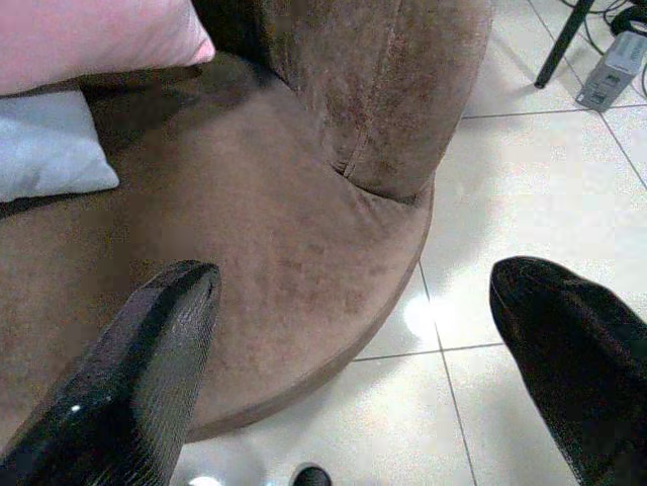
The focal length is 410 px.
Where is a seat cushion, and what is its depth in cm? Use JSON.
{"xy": [229, 184], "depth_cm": 43.3}
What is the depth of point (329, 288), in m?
0.396
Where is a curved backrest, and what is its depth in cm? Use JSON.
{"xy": [382, 70], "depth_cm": 33.4}
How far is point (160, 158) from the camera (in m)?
0.440
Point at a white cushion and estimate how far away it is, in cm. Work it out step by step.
Location: (53, 154)
Edge pixels: (47, 93), (59, 193)
Apparent span = sqrt((59 - 47)^2 + (193 - 93)^2) = 101 px
Actual span ≈ 9.0 cm
Depth = focal length * actual span / apparent span = 410 * 9.0 / 101 = 36.5 cm
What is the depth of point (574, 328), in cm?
7.0
